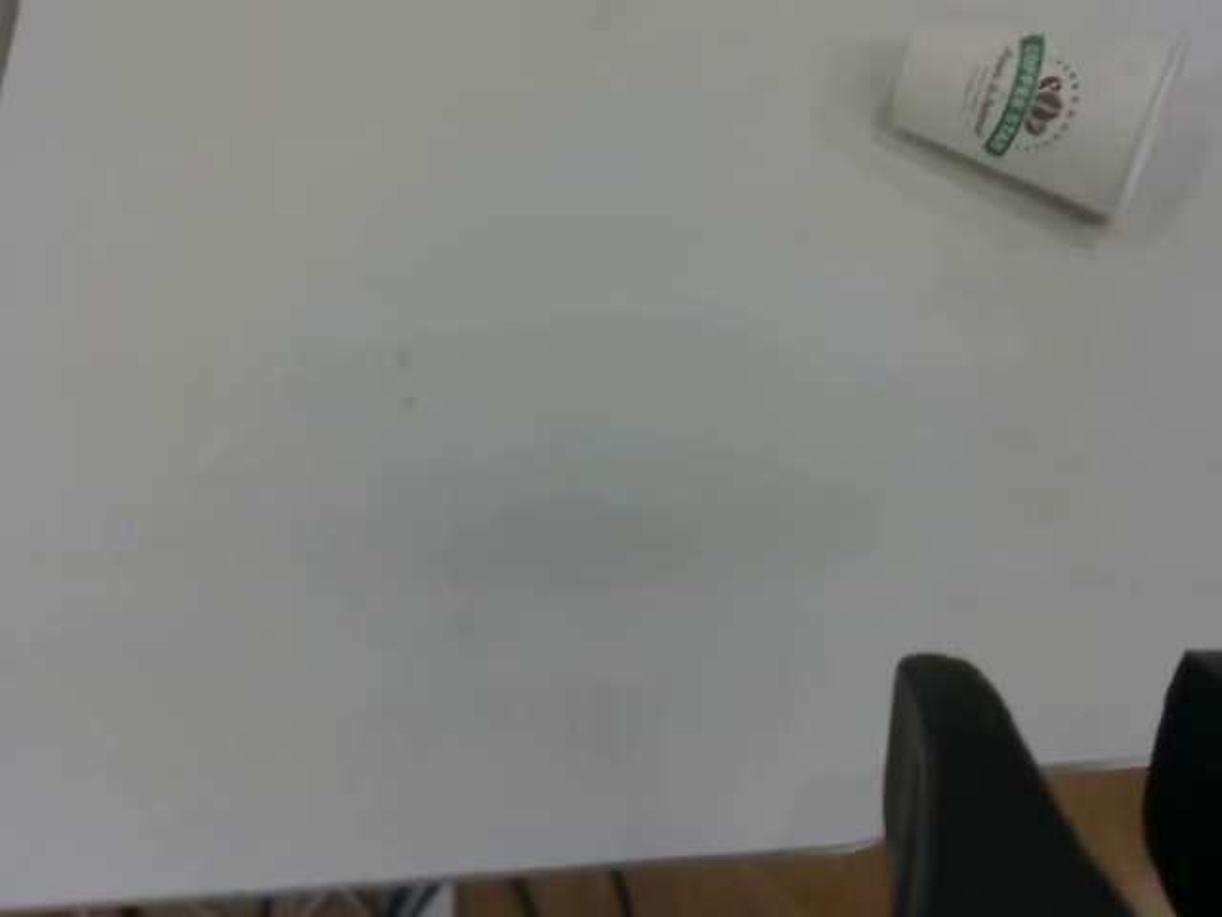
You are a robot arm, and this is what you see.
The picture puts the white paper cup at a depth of 0.54 m.
